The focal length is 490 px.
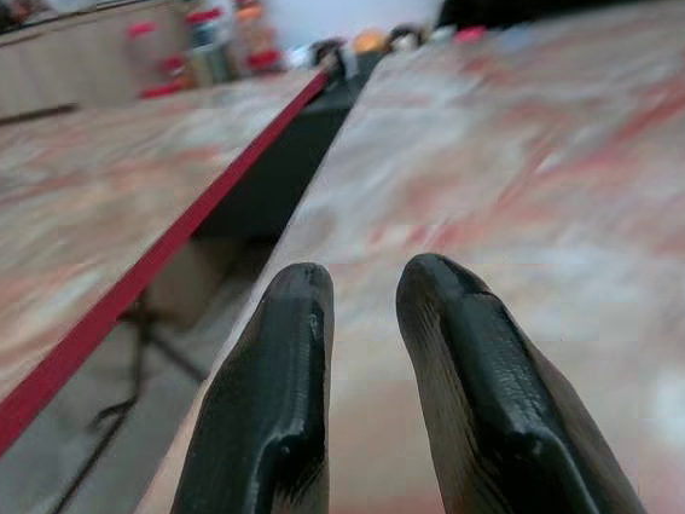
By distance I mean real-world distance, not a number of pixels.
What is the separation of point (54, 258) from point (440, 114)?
35.0 cm

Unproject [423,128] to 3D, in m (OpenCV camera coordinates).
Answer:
(0.073, -0.115, 0.438)

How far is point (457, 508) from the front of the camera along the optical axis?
7.2 cm

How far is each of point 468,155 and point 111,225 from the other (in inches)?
11.00

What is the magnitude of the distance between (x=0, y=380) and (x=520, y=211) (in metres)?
0.285

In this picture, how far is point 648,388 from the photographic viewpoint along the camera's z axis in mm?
162

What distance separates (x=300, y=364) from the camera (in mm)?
66

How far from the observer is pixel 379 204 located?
0.316 m

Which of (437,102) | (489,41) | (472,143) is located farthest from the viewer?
(489,41)

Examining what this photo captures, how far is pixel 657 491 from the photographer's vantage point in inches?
5.28

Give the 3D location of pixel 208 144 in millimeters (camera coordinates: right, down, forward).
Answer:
(-148, -123, 528)

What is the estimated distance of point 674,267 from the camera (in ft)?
0.686

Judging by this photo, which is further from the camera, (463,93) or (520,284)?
(463,93)

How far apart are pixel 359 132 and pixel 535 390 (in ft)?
1.391

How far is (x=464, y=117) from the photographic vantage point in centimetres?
44.2

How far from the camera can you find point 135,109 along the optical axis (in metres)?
0.795

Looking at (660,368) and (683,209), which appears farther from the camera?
(683,209)

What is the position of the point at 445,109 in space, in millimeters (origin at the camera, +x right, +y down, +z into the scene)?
(101, -145, 476)

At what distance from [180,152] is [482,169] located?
330 mm

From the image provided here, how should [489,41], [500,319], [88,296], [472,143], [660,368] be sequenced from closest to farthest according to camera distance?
1. [500,319]
2. [660,368]
3. [88,296]
4. [472,143]
5. [489,41]

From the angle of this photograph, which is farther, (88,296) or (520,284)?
(88,296)

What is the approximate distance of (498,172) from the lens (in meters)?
0.324
